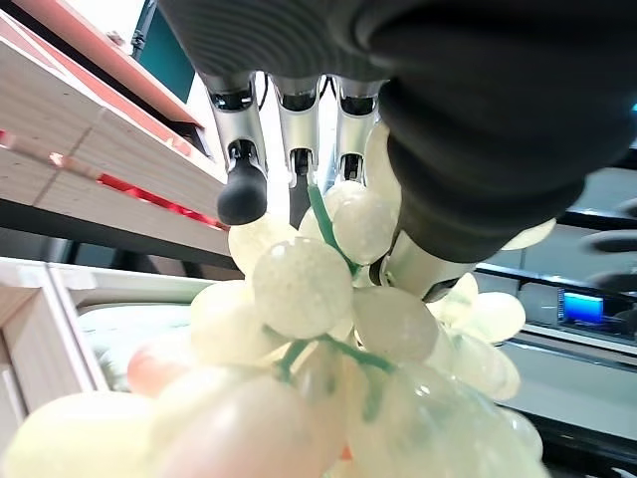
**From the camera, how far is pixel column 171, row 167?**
Close to 36.7 centimetres.

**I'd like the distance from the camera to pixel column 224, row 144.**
Maybe 11.6 centimetres.

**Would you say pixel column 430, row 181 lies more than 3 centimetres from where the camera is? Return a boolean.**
true

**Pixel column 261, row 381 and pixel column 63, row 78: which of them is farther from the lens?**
It's pixel column 63, row 78.

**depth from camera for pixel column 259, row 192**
Depth: 10.8 centimetres.

